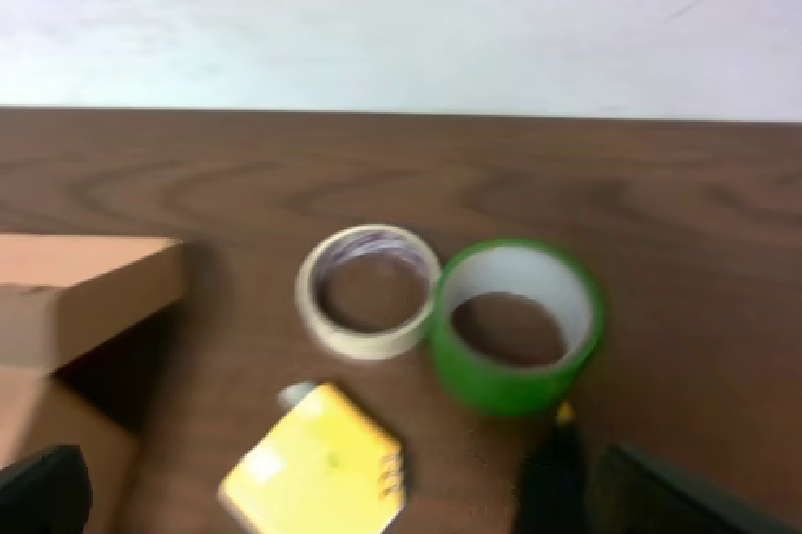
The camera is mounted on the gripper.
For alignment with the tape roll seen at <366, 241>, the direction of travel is right.
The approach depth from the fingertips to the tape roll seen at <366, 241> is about 0.274 m.
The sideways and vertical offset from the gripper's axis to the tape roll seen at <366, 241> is 0.020 m right and 0.049 m down.
